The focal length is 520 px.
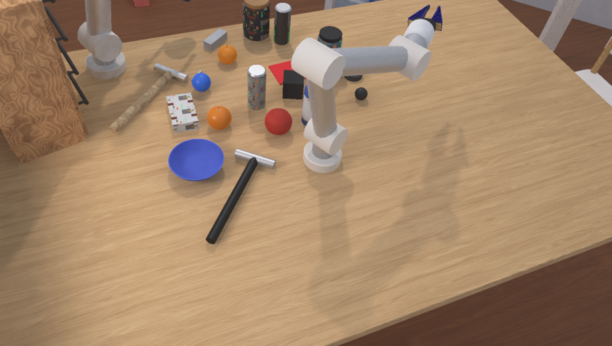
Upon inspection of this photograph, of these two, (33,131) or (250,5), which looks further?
(250,5)

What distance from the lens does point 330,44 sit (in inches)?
61.92

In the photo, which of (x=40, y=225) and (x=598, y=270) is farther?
(x=598, y=270)

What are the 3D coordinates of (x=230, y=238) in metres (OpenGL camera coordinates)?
(-0.182, -0.157, -1.244)

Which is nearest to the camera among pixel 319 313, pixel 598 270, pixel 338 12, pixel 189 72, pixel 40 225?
pixel 319 313

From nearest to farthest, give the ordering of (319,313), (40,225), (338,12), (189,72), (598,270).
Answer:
(319,313) → (40,225) → (189,72) → (338,12) → (598,270)

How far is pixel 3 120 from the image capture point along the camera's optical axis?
47.96 inches

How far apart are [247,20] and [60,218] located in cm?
85.0

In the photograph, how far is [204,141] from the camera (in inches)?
54.73

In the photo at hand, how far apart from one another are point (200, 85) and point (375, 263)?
2.402 ft

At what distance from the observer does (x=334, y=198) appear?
1.34 meters

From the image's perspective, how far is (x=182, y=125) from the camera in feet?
4.70

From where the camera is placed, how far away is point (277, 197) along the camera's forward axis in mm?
1332

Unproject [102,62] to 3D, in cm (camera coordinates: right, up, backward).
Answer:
(-60.5, 33.0, -153.6)

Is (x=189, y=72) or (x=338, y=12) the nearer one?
(x=189, y=72)

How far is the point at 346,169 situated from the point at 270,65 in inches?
18.63

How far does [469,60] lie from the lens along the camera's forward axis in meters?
1.77

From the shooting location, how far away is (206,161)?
4.539 ft

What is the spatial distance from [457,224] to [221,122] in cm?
68.8

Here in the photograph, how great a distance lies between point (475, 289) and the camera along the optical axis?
3.976ft

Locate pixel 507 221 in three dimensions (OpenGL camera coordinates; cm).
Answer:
(52.6, -12.7, -134.4)

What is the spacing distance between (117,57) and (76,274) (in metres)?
0.72

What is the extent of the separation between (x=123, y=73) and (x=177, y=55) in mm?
183
